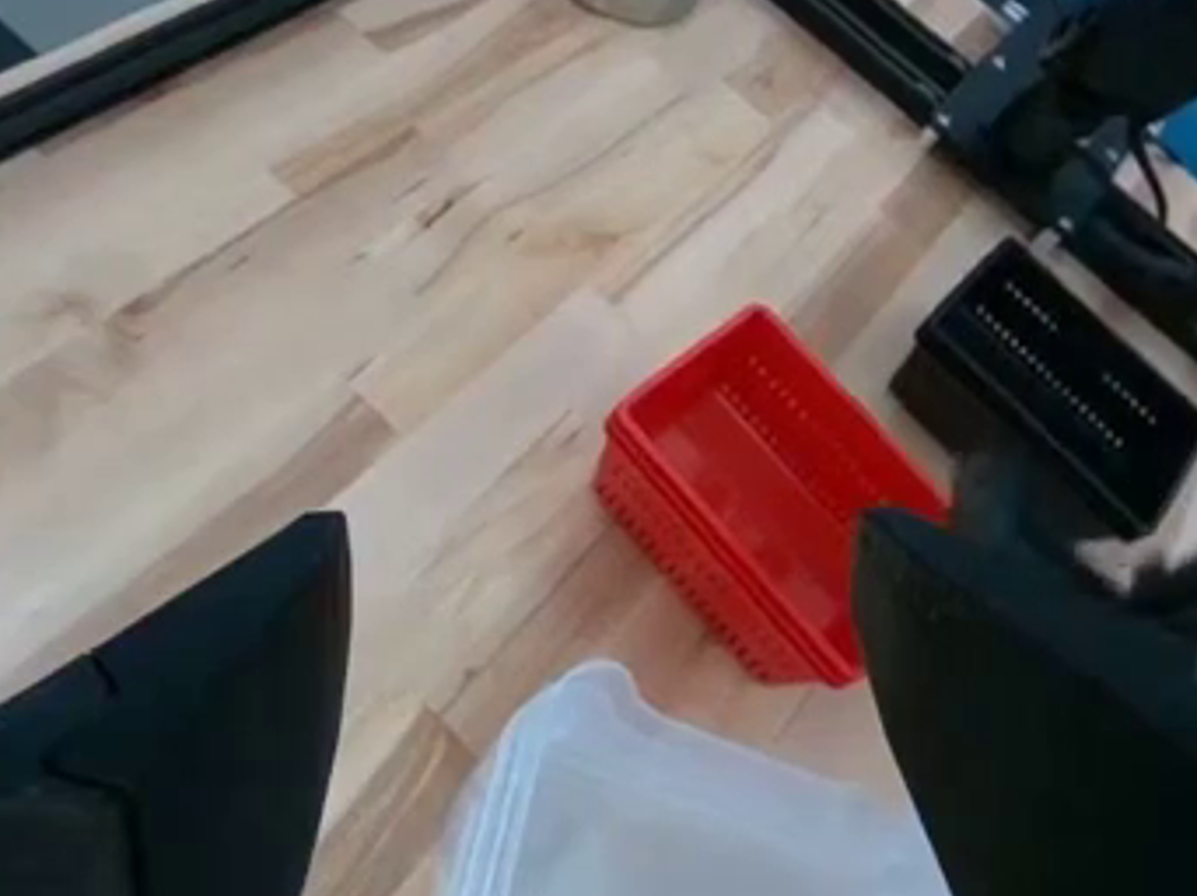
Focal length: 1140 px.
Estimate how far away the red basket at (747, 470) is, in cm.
56.8
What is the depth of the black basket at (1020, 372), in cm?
58.7
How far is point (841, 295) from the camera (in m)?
0.688
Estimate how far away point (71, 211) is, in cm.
53.3
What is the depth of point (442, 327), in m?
0.573
